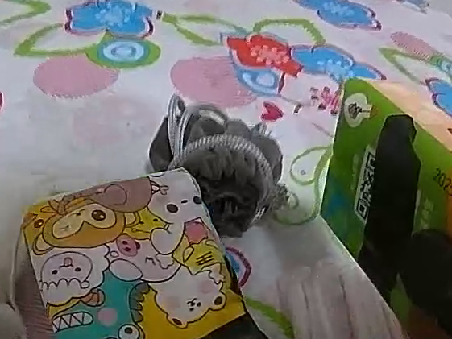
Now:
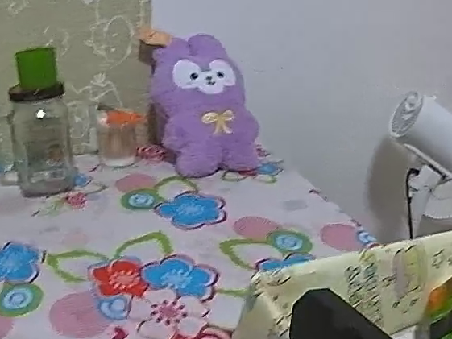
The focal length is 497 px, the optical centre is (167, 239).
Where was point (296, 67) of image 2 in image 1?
out of view
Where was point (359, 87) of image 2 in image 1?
out of view
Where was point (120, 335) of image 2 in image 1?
[273, 113]
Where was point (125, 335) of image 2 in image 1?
[280, 114]
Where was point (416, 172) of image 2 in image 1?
out of view
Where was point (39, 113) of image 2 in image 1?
out of view
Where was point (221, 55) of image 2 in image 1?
out of view
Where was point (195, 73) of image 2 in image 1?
out of view
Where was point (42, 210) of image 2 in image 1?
out of view
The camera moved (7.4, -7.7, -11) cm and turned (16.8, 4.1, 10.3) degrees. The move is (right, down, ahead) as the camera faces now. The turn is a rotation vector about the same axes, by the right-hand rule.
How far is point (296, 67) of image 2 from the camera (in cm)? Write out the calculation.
In image 1: out of view, so can't triangulate
Estimated depth ≈ 79.9 cm
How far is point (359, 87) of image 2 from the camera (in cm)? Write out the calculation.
In image 1: out of view, so can't triangulate
Estimated depth ≈ 85.0 cm
